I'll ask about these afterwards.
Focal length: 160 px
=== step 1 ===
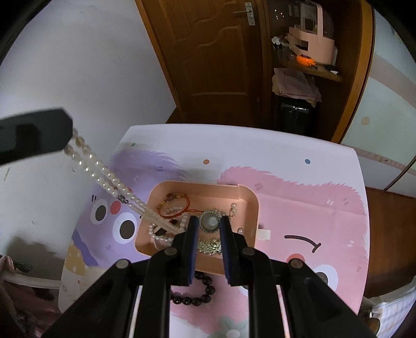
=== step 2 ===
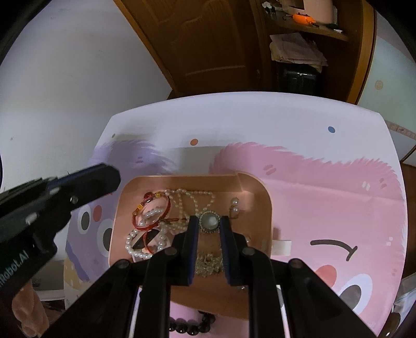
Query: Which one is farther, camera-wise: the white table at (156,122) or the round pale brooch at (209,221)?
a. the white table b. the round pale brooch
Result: a
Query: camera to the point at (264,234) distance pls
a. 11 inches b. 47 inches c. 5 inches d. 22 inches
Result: c
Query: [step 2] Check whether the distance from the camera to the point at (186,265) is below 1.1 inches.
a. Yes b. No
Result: b
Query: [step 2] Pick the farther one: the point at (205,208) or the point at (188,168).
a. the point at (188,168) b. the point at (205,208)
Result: a
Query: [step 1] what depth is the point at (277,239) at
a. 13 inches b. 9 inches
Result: b
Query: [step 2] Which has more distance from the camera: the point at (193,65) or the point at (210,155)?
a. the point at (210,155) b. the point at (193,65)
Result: b
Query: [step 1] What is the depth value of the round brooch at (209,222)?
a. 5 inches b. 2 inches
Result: a
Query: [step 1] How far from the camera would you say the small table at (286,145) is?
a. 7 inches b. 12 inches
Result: b
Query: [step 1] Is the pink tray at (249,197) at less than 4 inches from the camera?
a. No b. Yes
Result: a
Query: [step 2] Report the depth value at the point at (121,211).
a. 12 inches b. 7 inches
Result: b
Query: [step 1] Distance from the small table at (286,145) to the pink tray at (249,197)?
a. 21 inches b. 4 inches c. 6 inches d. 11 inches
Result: c
